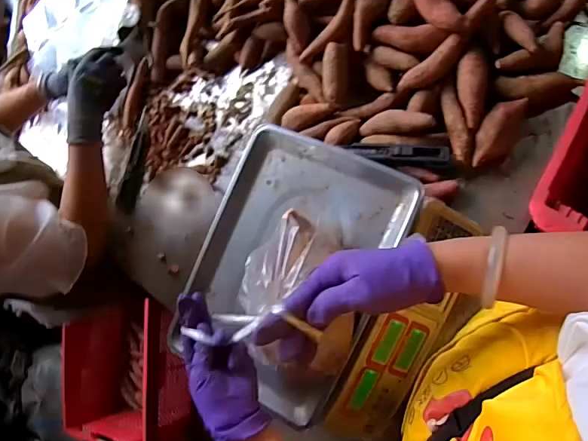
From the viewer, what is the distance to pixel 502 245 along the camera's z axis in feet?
1.15

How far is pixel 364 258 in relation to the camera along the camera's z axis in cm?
36.8

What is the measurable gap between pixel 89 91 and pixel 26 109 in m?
0.23

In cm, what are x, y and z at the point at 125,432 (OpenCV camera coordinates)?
(-65.5, 80.8, 157.7)

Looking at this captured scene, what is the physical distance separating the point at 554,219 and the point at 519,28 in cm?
27.6

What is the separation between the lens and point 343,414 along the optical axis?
0.57 m

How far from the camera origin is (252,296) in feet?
1.58

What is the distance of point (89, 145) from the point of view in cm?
67.0

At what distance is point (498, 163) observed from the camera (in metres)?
0.60

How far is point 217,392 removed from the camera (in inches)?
18.03

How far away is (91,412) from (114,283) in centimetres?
55.2

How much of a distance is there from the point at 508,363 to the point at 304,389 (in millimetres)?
304

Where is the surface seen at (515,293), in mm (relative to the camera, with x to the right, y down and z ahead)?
(183, 55, 347)

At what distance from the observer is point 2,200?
22.64 inches

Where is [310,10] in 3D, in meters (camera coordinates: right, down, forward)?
(0.029, -0.337, 0.686)

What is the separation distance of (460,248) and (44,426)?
1.91 meters

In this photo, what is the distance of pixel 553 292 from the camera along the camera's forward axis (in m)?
0.33
